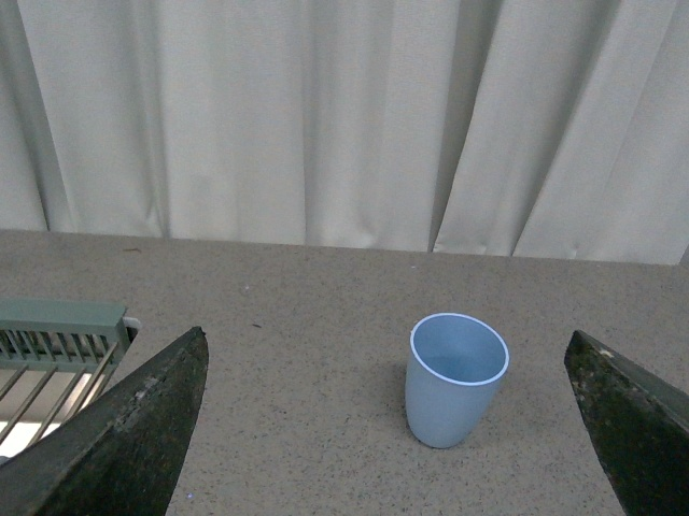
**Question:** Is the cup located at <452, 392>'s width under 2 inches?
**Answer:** no

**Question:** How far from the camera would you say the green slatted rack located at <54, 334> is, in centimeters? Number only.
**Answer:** 48.7

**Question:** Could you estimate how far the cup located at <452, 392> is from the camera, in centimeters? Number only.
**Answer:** 32.1

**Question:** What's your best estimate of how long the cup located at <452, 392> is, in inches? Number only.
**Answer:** 4.6

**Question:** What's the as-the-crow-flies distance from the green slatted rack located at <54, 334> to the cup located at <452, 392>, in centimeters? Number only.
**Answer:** 44.5

